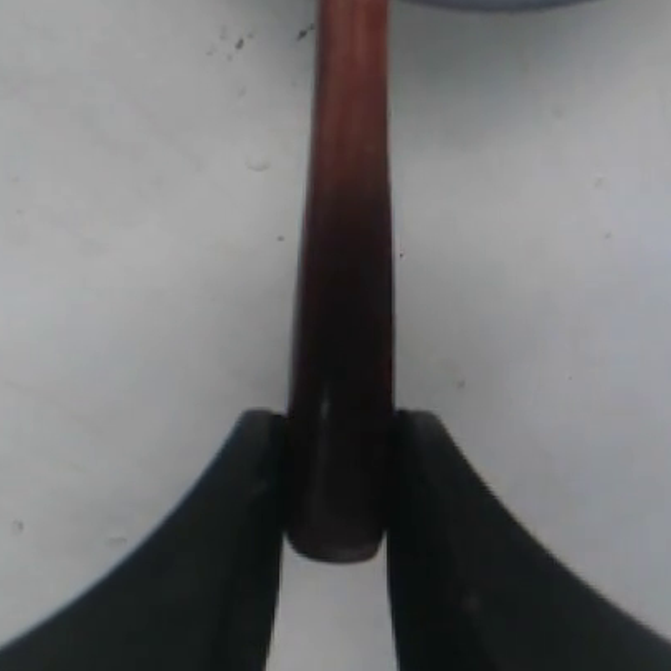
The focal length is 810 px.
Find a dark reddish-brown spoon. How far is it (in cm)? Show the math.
Position in the image: (344, 205)
Edge pixels: (303, 226), (391, 227)
Size in the image = sqrt((391 - 303)**2 + (227 - 226)**2) = 88 px
True size ~ 1.2 cm
Depth = focal length * true size / size in the image = 810 * 1.2 / 88 = 11.0 cm
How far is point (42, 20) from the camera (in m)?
0.15
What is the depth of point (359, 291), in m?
0.10
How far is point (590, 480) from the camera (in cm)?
34.4
